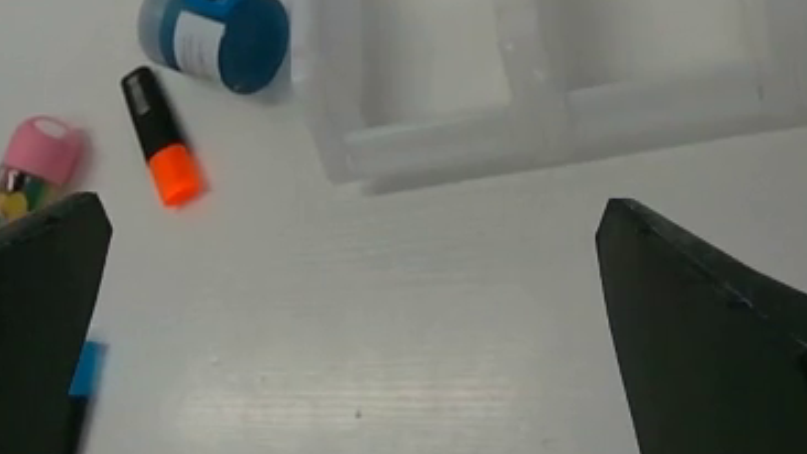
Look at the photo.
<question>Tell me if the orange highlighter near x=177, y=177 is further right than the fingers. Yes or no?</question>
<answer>no</answer>
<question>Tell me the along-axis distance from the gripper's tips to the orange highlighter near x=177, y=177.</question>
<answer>228 mm</answer>
